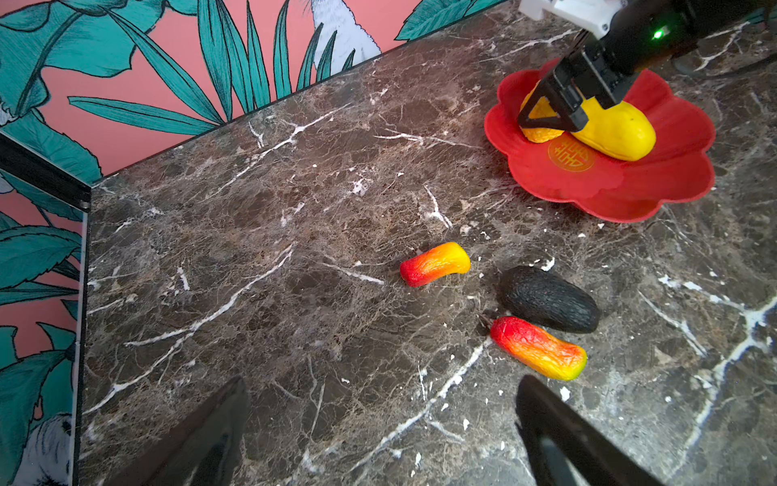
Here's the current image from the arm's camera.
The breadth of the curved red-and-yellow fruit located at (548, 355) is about 1.4 inches.
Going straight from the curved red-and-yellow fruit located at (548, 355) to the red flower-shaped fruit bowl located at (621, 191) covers 9.3 inches.
